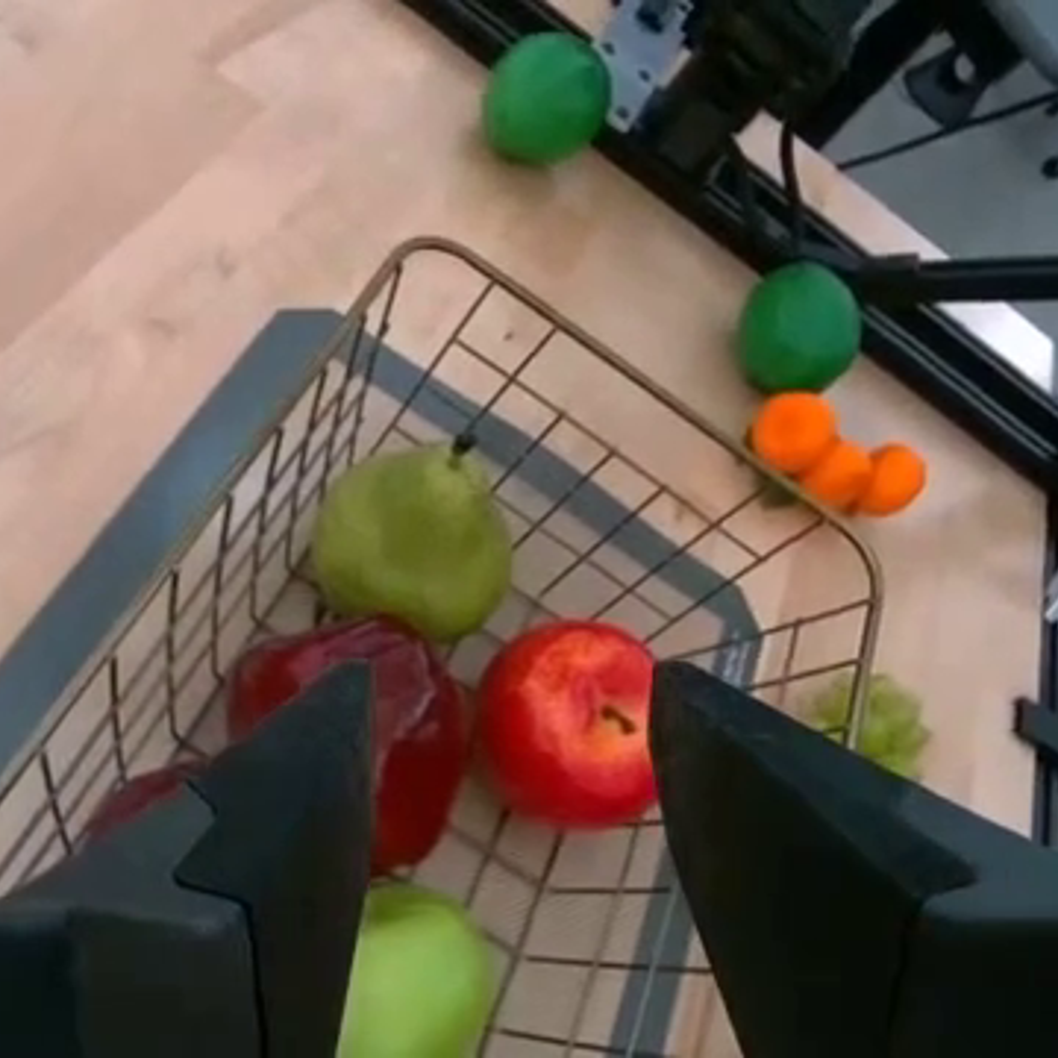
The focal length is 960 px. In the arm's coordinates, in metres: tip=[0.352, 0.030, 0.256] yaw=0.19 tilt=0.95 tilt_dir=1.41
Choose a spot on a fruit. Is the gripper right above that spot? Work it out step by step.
Fruit: at (565, 692)
Spot straight below the gripper: (118, 951)
Gap right in the image ≈ 0.132 m
Gap up in the image ≈ 0.086 m
Image right, in the arm's axes = (cos(yaw), sin(yaw)) = (cos(0.19), sin(0.19)) = (0.982, 0.189)
Image up, in the arm's axes = (-sin(yaw), cos(yaw)) = (-0.189, 0.982)
Move = gap right × image right + gap up × image up = 0.132 × (0.982, 0.189) + 0.086 × (-0.189, 0.982) = (0.113, 0.109) m
Goal = tip + move = (0.352, 0.030) + (0.113, 0.109) = (0.465, 0.139) m
Length of the move = √(0.113² + 0.109²) = 0.157 m
Lined up (within 0.02 m)? 0.157 ≥ 0.02, so no
